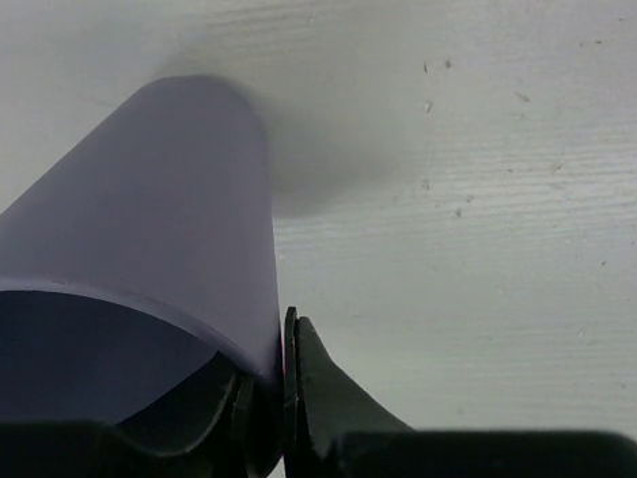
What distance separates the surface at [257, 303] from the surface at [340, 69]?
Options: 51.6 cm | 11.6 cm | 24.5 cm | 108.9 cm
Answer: 11.6 cm
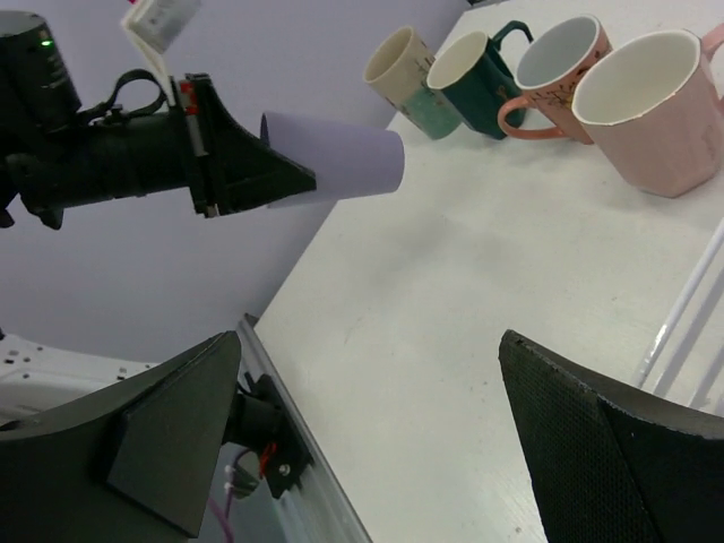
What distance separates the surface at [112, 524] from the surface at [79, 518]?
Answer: 1.0 cm
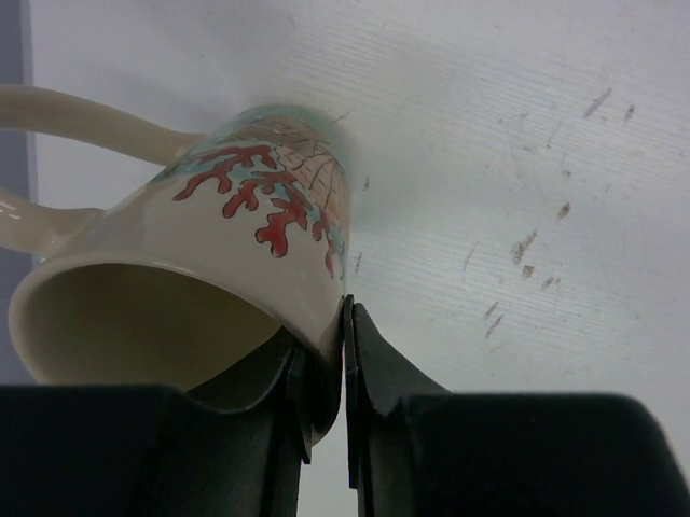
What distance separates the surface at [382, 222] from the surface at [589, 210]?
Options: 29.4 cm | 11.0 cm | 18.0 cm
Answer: 11.0 cm
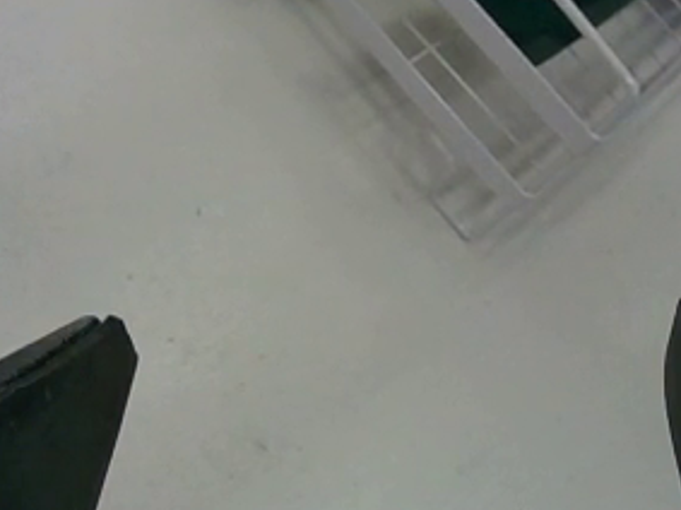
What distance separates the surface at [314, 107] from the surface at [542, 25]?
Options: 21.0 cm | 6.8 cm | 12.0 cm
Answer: 12.0 cm
